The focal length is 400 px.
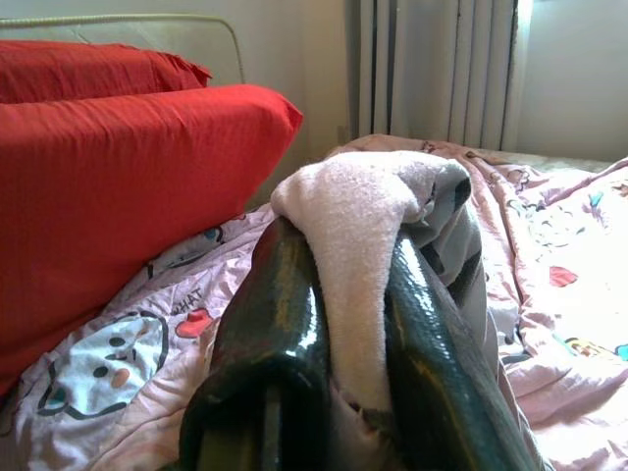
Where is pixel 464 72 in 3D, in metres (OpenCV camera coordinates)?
(0.557, -0.576, 1.408)

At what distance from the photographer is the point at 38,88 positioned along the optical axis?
630mm

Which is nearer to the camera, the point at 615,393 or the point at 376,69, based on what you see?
the point at 615,393

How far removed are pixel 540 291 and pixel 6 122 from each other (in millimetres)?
810

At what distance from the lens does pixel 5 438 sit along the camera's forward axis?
547mm

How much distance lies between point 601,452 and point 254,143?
27.56 inches

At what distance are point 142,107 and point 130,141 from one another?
50mm

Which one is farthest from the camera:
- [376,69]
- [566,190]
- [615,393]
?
[376,69]

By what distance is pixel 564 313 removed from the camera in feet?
2.158

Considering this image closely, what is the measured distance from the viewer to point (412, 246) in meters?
0.067

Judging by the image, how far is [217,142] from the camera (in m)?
0.678

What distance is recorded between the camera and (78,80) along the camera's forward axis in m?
0.688

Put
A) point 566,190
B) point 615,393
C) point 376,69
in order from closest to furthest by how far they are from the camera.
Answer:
point 615,393 → point 566,190 → point 376,69

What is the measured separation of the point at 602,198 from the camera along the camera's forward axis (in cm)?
93.0

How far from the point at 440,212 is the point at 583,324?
2.332 ft

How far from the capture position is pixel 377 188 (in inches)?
2.75

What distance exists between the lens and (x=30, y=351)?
63.6cm

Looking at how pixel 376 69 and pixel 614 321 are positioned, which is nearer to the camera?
pixel 614 321

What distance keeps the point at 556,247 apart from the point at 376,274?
0.952 meters

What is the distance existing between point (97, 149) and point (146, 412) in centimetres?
33.0

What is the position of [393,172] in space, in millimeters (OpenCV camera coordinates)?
(16, -11, 76)

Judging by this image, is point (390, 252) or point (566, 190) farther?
point (566, 190)

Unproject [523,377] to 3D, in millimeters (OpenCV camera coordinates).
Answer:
(272, 188, 495)
